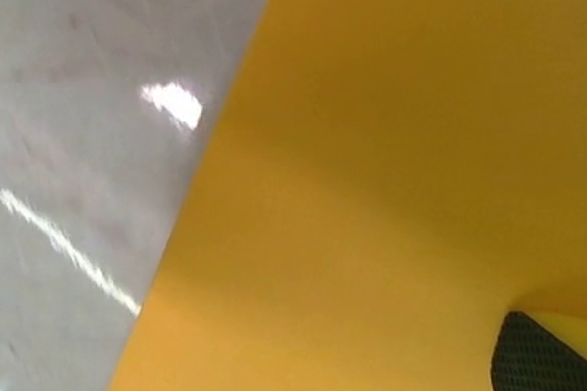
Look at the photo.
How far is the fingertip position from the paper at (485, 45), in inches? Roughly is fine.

2

